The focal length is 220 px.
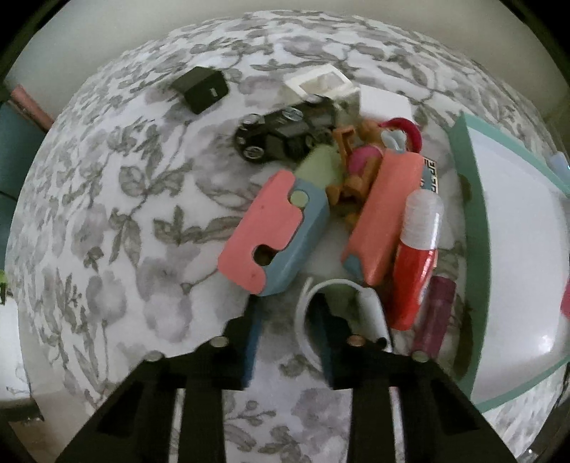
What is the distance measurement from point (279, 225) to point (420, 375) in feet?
0.310

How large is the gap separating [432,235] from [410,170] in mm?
32

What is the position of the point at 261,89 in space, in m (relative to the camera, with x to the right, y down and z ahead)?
(-0.021, -0.145, 0.167)

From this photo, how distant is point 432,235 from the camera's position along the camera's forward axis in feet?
0.260

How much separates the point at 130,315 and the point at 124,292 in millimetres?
19

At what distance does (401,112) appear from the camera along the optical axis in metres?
0.120

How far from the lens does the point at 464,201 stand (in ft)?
0.407

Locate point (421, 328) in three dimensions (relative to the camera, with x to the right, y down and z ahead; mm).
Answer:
(86, 52, 110)

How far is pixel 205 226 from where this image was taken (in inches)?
5.56

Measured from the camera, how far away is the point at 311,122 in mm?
119

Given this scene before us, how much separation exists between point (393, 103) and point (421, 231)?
4.36 inches

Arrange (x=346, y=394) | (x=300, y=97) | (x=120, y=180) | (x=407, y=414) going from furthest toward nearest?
(x=120, y=180)
(x=300, y=97)
(x=346, y=394)
(x=407, y=414)

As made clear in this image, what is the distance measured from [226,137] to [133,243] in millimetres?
114

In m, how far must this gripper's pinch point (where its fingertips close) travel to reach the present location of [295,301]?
0.009

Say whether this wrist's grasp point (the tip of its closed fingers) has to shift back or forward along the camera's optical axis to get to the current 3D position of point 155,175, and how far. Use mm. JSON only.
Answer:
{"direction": "forward", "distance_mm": 26}

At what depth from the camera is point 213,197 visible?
0.145 metres

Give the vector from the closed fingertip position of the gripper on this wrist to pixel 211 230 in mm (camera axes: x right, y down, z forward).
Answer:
(-48, -44, 10)

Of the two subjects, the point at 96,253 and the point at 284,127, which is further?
the point at 96,253

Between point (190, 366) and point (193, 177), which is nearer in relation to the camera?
point (190, 366)

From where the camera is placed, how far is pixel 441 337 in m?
0.103

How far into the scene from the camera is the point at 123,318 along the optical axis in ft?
0.434

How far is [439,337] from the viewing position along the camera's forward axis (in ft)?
0.339

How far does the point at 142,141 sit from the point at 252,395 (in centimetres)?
24.3

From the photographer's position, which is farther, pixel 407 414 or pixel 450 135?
pixel 450 135

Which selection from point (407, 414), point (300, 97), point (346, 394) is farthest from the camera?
point (300, 97)

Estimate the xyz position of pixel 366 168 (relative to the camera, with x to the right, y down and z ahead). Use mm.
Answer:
(43, -41, 105)

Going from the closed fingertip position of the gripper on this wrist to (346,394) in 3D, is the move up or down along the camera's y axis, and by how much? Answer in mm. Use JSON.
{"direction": "down", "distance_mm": 59}
